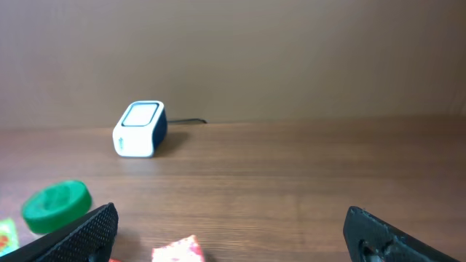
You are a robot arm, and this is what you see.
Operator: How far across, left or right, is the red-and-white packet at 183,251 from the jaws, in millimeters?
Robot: Looks like 52 mm left.
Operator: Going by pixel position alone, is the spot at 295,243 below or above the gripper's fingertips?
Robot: In the photo, the spot at 295,243 is below the gripper's fingertips.
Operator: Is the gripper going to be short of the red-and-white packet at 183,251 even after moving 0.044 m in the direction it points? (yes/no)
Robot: Yes.
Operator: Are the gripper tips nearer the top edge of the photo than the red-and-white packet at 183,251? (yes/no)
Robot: Yes.
